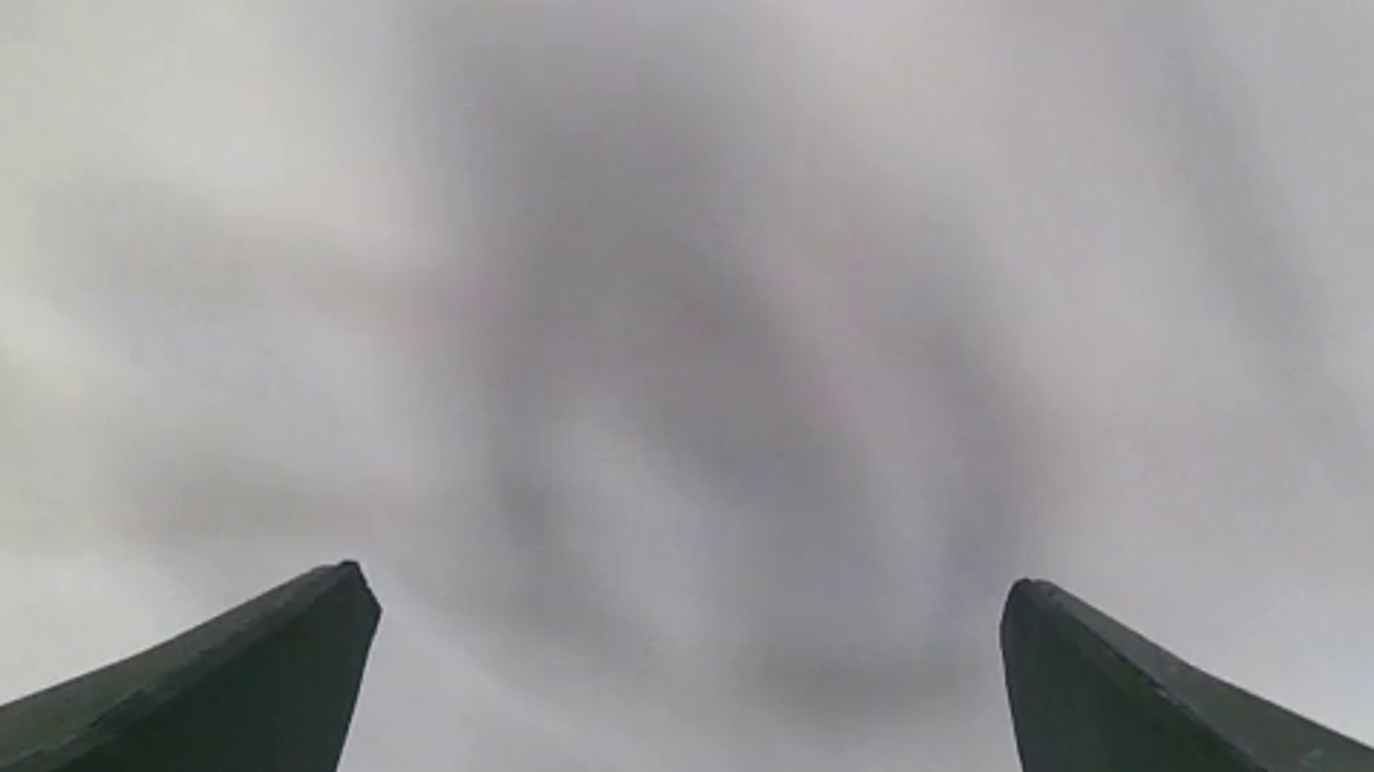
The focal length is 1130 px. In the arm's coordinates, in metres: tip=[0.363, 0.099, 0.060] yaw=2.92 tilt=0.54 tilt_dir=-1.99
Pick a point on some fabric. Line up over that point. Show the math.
Fabric: at (687, 214)
Going straight down, the gripper lands at: (659, 475)
Error right in the image ≈ 0.004 m
Error up in the image ≈ 0.044 m
Image right, in the arm's axes = (cos(yaw), sin(yaw)) = (cos(2.92), sin(2.92)) = (-0.976, 0.220)
Image up, in the arm's axes = (-sin(yaw), cos(yaw)) = (-0.220, -0.976)
Move = error right × image right + error up × image up = 0.004 × (-0.976, 0.220) + 0.044 × (-0.220, -0.976) = (-0.014, -0.042) m
Target = tip + move = (0.363, 0.099) + (-0.014, -0.042) = (0.349, 0.057) m
Length of the move = √((-0.014)² + (-0.042)²) = 0.044 m
Lined up already (within 0.02 m)? 0.044 ≥ 0.02, so no
